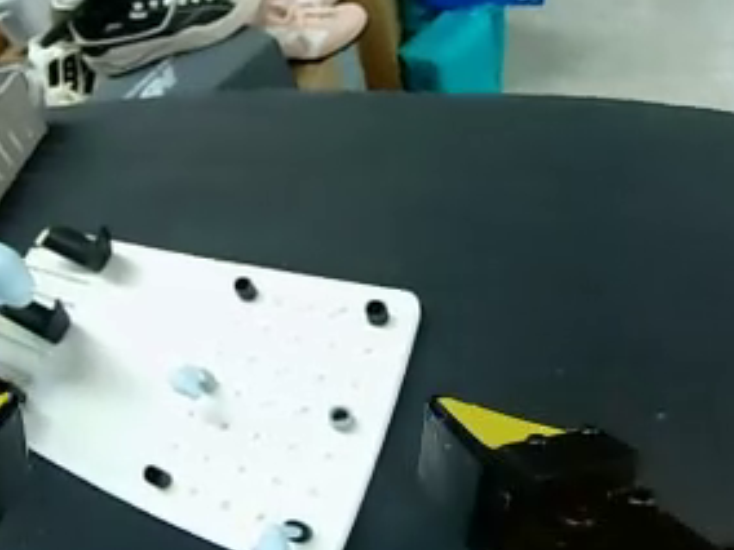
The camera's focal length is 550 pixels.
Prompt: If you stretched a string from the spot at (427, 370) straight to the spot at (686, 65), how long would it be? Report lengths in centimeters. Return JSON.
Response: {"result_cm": 169.8}

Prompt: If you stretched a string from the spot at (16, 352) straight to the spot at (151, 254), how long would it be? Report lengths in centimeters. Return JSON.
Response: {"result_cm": 12.0}

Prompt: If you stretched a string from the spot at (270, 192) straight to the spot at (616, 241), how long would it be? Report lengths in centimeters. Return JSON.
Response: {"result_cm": 23.5}

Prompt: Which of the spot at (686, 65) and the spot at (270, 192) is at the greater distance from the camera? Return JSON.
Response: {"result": "spot at (686, 65)"}

